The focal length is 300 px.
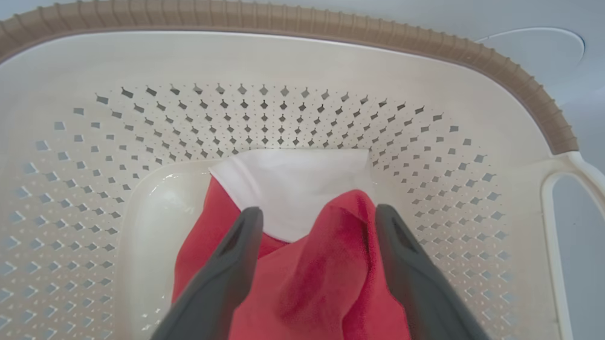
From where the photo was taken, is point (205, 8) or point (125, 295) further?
point (125, 295)

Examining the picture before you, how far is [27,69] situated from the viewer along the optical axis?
0.152m

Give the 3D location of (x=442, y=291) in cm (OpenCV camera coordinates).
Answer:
(3.3, 2.8, 6.5)

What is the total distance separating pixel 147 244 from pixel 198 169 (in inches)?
3.06

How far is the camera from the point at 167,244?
257 mm

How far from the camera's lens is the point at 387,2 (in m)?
0.160

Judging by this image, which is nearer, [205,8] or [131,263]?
[205,8]

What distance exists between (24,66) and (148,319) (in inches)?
7.72

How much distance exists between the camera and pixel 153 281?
248mm

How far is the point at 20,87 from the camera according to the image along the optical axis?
6.17 inches

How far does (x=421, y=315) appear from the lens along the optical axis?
0.065 meters

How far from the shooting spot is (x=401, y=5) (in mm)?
161

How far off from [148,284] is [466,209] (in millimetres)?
250

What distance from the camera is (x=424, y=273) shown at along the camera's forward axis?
0.071m

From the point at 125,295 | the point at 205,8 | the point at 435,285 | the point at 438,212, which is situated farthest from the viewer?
the point at 125,295

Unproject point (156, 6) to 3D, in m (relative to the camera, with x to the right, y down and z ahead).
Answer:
(-0.066, -0.074, 0.139)

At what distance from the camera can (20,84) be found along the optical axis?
15.6 cm

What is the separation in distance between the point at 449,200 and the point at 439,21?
0.106m

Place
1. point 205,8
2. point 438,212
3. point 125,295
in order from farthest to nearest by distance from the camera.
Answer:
point 125,295
point 438,212
point 205,8

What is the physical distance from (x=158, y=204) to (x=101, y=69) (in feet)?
0.435

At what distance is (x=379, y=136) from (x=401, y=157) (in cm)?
2.1

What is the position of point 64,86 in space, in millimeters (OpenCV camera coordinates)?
(-132, -46, 169)
